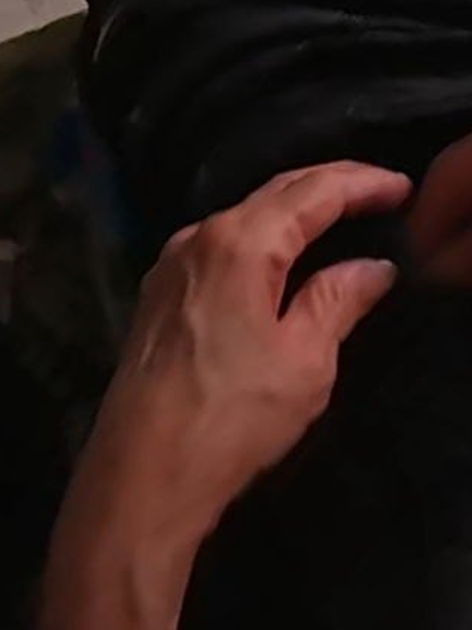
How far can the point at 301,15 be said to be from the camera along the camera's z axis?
0.37m

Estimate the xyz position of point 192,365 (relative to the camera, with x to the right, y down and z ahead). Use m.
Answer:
(-0.012, 0.013, 0.243)

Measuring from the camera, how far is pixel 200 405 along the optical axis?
0.24 m

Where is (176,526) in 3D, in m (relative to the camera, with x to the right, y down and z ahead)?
(-0.016, 0.053, 0.229)

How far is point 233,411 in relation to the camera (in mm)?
242

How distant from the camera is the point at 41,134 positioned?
0.75 m

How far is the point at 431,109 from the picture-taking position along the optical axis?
30.3cm

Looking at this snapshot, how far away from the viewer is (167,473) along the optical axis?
0.763 feet

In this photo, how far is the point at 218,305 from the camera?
24.6 cm

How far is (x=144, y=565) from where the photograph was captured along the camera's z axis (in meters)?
0.22

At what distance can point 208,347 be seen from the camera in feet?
0.80

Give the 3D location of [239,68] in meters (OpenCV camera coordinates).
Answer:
(0.001, -0.102, 0.352)
